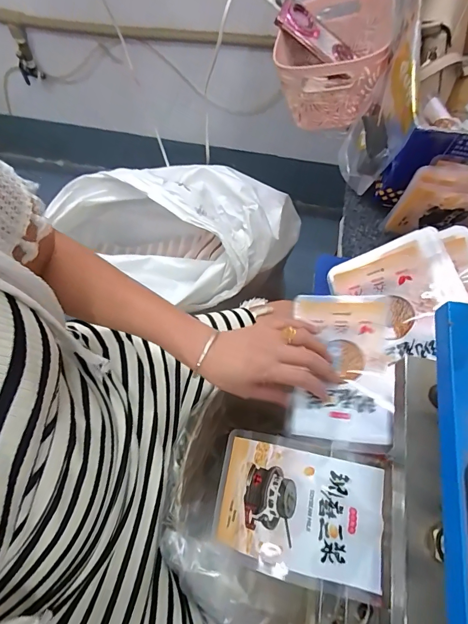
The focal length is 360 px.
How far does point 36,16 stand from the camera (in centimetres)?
94.4

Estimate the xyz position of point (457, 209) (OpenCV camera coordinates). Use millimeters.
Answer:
(258, -118, 419)

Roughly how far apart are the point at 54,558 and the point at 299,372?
29.5 centimetres

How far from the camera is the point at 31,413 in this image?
0.233 meters

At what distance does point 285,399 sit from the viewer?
0.393 meters

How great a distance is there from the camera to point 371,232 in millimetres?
497

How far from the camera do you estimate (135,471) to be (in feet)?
1.473

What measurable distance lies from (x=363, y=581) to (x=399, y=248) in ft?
1.049

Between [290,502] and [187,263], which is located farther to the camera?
[187,263]

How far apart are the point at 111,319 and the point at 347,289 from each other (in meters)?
0.271

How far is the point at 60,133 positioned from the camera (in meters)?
1.245

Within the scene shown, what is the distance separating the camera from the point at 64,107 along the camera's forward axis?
1.177 m

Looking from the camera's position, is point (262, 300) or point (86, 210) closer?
point (262, 300)

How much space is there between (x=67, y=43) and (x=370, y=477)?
1260 millimetres

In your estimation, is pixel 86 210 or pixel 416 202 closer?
pixel 416 202

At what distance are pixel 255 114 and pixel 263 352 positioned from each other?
3.018 feet

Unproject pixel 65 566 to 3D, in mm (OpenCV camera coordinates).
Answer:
(-167, 252, 360)

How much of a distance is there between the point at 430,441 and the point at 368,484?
0.319 feet

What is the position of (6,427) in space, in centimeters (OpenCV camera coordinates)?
(-13.7, 6.9, 21.8)

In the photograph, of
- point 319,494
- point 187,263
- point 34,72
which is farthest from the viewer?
point 34,72

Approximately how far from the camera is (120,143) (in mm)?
1231

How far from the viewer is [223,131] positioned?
114.7cm

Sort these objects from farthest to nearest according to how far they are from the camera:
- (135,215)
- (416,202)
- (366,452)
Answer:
(135,215)
(416,202)
(366,452)
